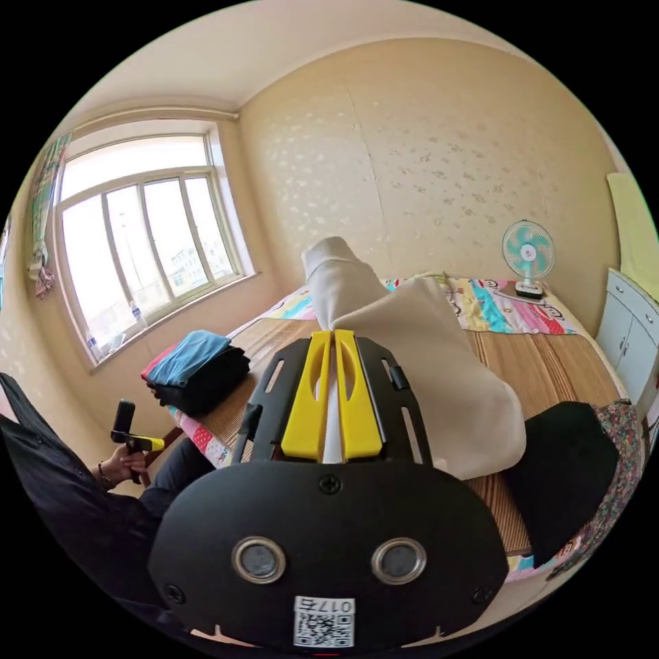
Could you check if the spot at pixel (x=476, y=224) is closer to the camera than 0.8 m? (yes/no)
no

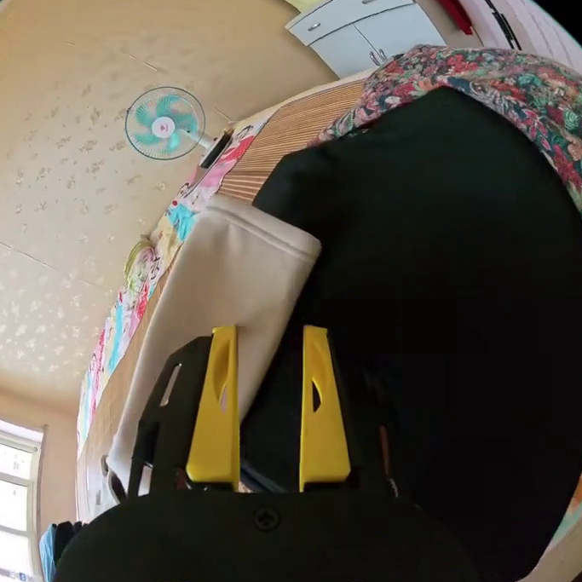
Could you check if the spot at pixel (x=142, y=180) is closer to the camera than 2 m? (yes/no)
yes

